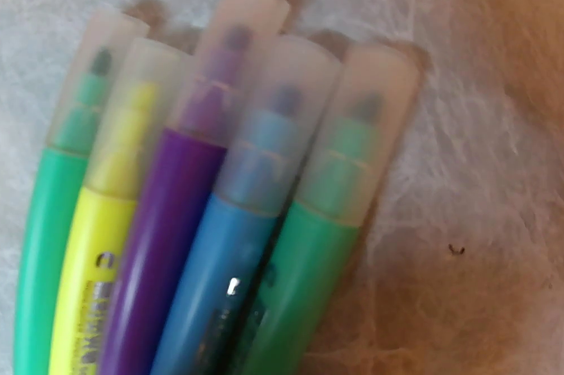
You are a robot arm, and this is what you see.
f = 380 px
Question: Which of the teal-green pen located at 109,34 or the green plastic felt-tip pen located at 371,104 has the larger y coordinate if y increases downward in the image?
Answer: The green plastic felt-tip pen

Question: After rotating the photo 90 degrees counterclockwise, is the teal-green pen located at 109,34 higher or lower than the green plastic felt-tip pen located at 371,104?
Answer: Lower

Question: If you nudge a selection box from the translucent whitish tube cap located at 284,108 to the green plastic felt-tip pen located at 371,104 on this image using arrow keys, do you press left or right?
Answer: Right

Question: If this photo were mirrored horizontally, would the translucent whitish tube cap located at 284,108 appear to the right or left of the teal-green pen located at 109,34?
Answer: Left

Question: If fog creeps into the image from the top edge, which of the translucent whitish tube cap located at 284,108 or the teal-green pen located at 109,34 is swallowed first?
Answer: The teal-green pen

